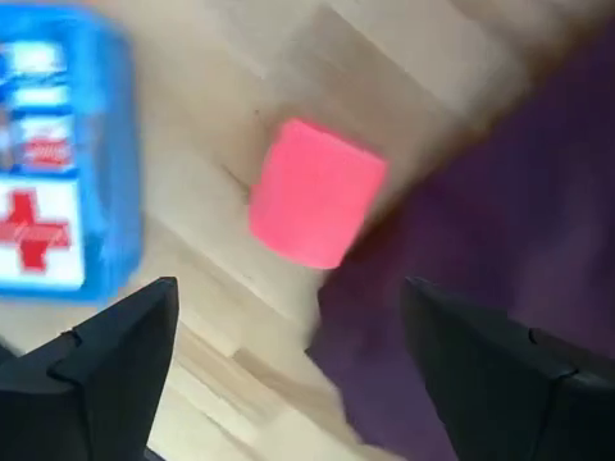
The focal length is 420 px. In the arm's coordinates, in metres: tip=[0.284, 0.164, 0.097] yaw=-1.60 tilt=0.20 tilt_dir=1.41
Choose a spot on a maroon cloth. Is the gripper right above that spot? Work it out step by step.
Maroon cloth: pixel (505, 229)
Going straight down, the gripper lands at: (325, 200)
Gap right in the picture ≈ 0.075 m
Gap up in the picture ≈ -0.002 m
Picture right, in the arm's axes = (cos(yaw), sin(yaw)) = (cos(-1.60), sin(-1.60)) = (-0.029, -1.000)
Picture up, in the arm's axes = (-sin(yaw), cos(yaw)) = (1.000, -0.029)
Move = gap right × picture right + gap up × picture up = 0.075 × (-0.029, -1.000) + (-0.002) × (1.000, -0.029) = (-0.004, -0.075) m
New position = tip + move = (0.284, 0.164) + (-0.004, -0.075) = (0.280, 0.089) m
Distance to move = √((-0.004)² + (-0.075)²) = 0.075 m
Lined up (within 0.02 m)? 0.075 ≥ 0.02, so no
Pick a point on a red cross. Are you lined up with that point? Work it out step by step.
Red cross: pixel (37, 236)
Going straight down, the gripper lands at: (325, 200)
Gap right in the picture ≈ -0.126 m
Gap up in the picture ≈ -0.011 m
Picture right, in the arm's axes = (cos(yaw), sin(yaw)) = (cos(-1.60), sin(-1.60)) = (-0.029, -1.000)
Picture up, in the arm's axes = (-sin(yaw), cos(yaw)) = (1.000, -0.029)
Move = gap right × picture right + gap up × picture up = -0.126 × (-0.029, -1.000) + (-0.011) × (1.000, -0.029) = (-0.007, 0.126) m
New position = tip + move = (0.284, 0.164) + (-0.007, 0.126) = (0.277, 0.290) m
Distance to move = √((-0.007)² + 0.126²) = 0.126 m
Lined up (within 0.02 m)? 0.126 ≥ 0.02, so no
